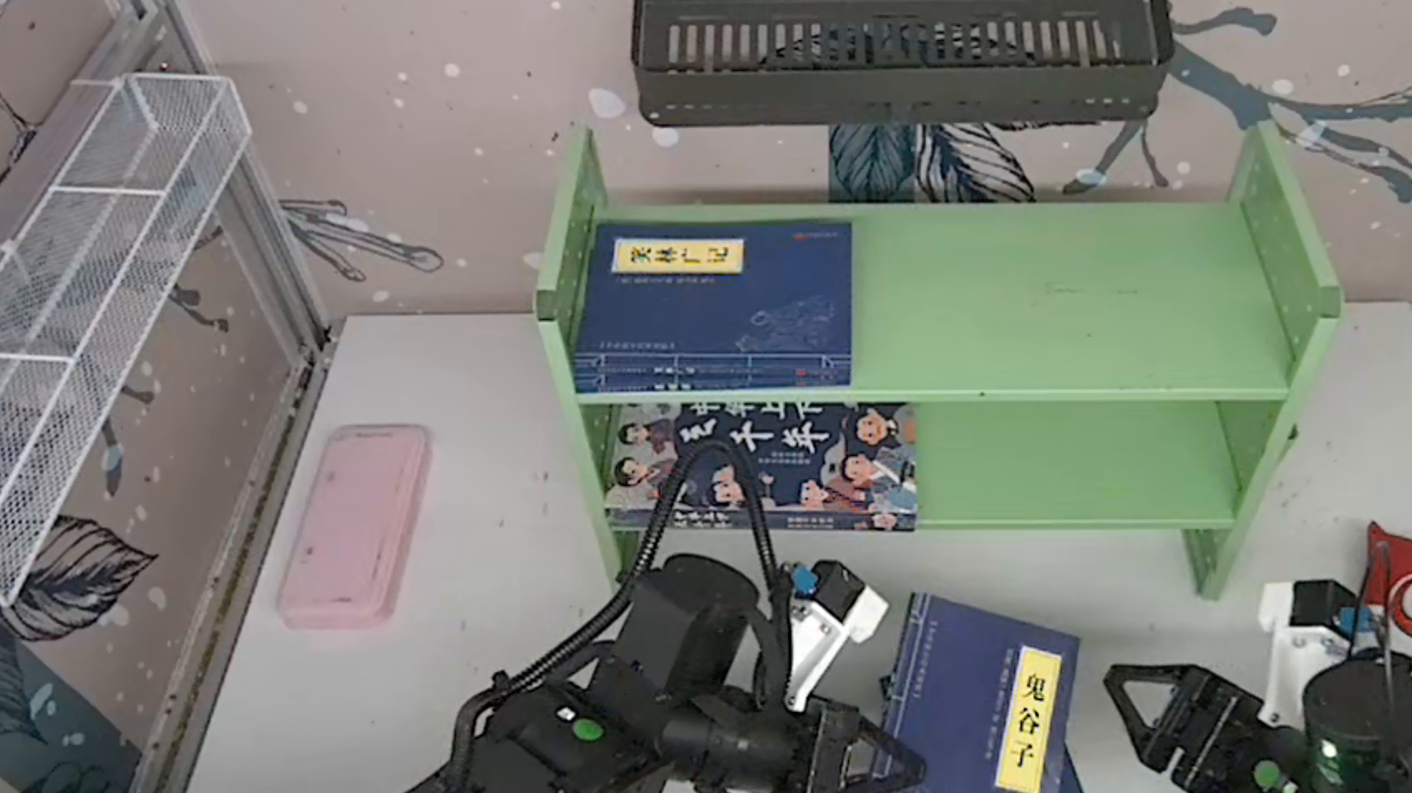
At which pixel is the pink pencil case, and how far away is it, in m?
(365, 490), 1.071 m
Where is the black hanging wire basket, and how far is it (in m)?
(764, 37), 1.077 m
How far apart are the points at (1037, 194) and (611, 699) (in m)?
0.723
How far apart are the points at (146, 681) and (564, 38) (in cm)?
64.0
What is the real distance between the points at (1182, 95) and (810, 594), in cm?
62.0
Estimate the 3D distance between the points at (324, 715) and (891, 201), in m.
0.679
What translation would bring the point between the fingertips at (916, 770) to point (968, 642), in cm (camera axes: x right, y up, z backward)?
3.4, 7.9, -0.9
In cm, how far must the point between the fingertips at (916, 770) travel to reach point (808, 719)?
10.6
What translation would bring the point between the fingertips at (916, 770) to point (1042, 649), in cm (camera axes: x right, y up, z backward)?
8.7, 7.0, -3.7
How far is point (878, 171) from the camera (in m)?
1.150
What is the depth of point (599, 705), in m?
0.654
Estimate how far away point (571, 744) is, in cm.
60.6
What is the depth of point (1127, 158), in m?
1.136
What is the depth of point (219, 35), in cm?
101.8
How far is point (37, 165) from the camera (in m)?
0.840
